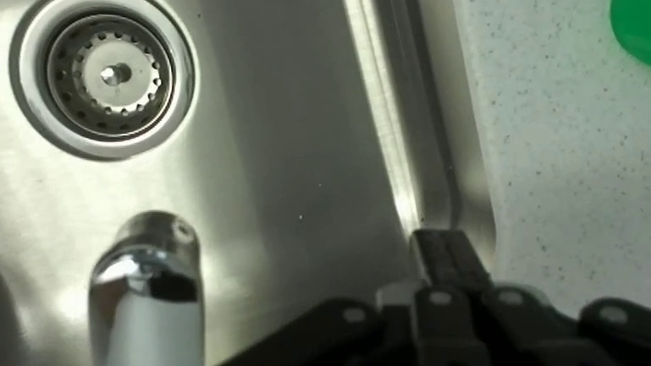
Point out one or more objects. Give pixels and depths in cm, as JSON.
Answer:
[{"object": "steel sink", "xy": [284, 97], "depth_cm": 43.1}, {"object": "speckled worktop", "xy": [623, 224], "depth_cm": 31.3}, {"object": "strainer drain", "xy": [104, 72], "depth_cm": 43.4}]

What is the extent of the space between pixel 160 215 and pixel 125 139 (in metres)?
0.302

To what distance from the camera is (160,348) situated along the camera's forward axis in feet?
0.455

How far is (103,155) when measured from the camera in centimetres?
43.0

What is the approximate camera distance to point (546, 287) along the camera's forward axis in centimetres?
31.7

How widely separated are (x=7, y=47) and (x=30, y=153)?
0.231 ft

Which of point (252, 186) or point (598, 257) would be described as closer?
point (598, 257)

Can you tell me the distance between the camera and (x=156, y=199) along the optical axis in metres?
0.440

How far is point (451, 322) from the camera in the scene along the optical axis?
119mm

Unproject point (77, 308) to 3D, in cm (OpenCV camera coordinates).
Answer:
(-17.9, 9.1, 44.6)

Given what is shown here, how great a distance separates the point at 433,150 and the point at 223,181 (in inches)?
5.88

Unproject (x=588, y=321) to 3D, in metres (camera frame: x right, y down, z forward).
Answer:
(0.051, 0.027, 0.121)

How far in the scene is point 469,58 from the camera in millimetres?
286

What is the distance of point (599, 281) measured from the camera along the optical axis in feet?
1.047

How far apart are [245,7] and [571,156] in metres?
0.232

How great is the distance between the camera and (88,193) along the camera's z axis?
17.03 inches

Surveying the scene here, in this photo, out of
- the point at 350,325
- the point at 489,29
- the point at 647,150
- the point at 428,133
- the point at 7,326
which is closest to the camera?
the point at 350,325

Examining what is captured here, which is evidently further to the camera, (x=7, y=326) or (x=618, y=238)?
(x=7, y=326)
